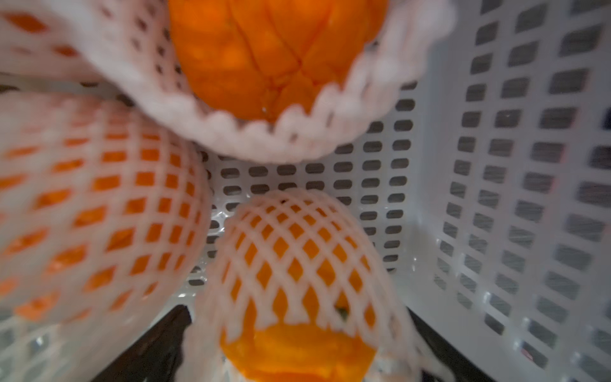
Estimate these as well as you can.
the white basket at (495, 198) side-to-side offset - Right 8.9 cm.
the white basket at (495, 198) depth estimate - 9.4 cm.
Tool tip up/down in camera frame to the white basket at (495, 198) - Up.
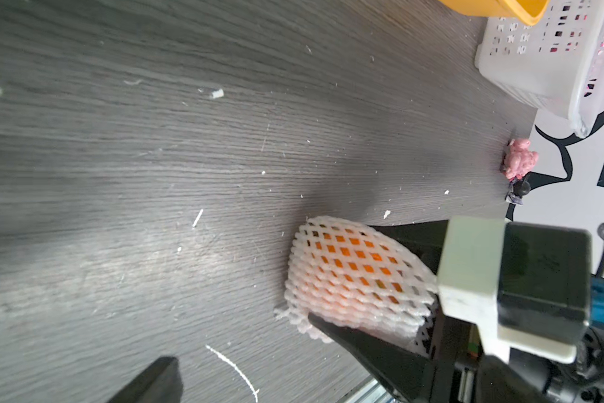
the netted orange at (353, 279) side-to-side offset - Right 1.9 cm.
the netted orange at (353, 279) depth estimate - 17.6 cm.
